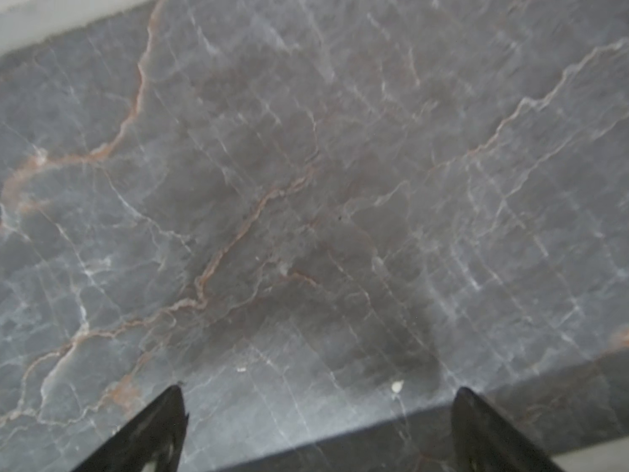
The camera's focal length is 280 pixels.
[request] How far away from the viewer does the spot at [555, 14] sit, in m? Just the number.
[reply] 0.099
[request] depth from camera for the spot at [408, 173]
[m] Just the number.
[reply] 0.102
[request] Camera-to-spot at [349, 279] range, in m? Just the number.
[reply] 0.103
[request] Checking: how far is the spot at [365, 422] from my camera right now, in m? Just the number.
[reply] 0.102
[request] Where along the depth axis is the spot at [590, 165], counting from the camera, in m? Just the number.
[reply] 0.097
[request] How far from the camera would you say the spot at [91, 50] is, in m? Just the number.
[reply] 0.111
